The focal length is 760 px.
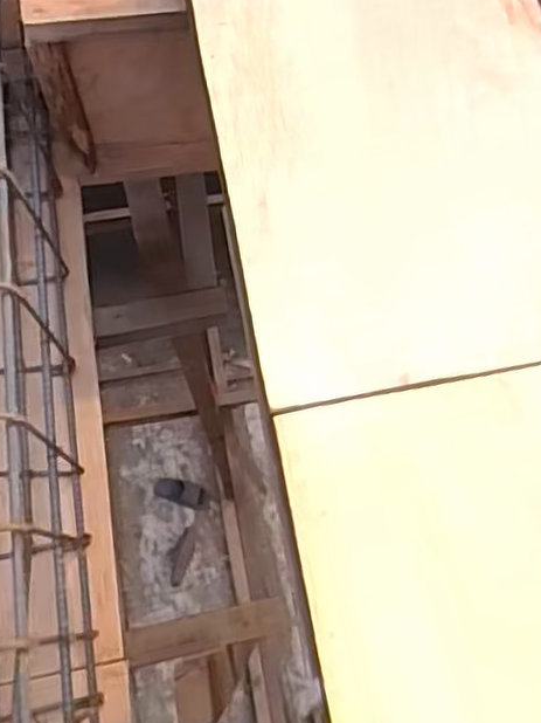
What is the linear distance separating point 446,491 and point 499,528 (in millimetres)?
52

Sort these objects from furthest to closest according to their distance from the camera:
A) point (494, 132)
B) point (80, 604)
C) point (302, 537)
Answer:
point (80, 604) > point (494, 132) > point (302, 537)

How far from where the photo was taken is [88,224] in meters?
2.409

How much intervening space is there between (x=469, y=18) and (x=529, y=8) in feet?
0.247

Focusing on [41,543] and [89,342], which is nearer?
[41,543]

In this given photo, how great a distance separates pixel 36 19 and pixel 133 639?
0.832m

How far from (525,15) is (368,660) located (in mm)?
711

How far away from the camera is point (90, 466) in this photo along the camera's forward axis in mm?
1178

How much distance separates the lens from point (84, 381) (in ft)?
3.900

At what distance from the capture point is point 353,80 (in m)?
0.820

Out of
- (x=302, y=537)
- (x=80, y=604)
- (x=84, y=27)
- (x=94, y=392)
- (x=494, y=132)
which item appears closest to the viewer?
(x=302, y=537)

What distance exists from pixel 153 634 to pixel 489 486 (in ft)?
2.143

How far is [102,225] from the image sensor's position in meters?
2.395

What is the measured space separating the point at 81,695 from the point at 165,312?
0.546m

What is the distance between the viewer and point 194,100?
1.126 metres

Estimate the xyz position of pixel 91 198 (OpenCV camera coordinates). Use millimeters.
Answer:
(-553, -509, 2363)

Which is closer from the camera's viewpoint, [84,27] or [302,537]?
[302,537]

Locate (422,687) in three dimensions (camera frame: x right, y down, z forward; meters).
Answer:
(0.119, 0.251, 0.610)

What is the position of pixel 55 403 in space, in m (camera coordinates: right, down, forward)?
(-0.324, 0.060, 1.183)

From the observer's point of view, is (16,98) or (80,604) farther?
(16,98)

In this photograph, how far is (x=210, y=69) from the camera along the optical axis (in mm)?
796

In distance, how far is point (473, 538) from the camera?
638 mm

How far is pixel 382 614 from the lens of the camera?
0.624 metres
